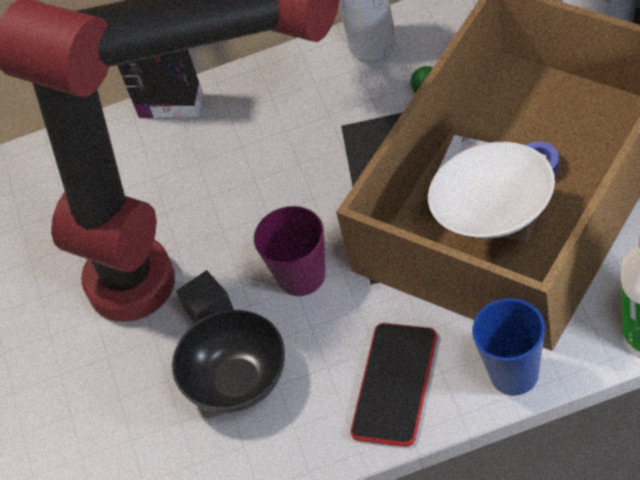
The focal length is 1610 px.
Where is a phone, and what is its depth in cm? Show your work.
Position in the image: (394, 384)
Endpoints: (363, 377), (425, 390)
Apparent span = √((425 − 363)² + (390 − 377)²) = 63 px
True span ≈ 7.2 cm
Distance from the camera = focal length × true span / apparent span = 1610 × 7.2 / 63 = 184.0 cm
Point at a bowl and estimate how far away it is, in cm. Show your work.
Position in the image: (491, 190)
Endpoints: (429, 190), (552, 190)
Apparent span = 552 − 429 = 123 px
True span ≈ 13.9 cm
Distance from the camera = focal length × true span / apparent span = 1610 × 13.9 / 123 = 181.9 cm
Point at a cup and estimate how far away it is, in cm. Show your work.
Position in the image: (510, 339)
Endpoints: (508, 299), (508, 394)
Apparent span = 394 − 299 = 95 px
True span ≈ 10.8 cm
Distance from the camera = focal length × true span / apparent span = 1610 × 10.8 / 95 = 183.0 cm
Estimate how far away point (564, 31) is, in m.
1.950
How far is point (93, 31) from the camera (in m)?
1.623
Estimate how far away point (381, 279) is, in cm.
187.1
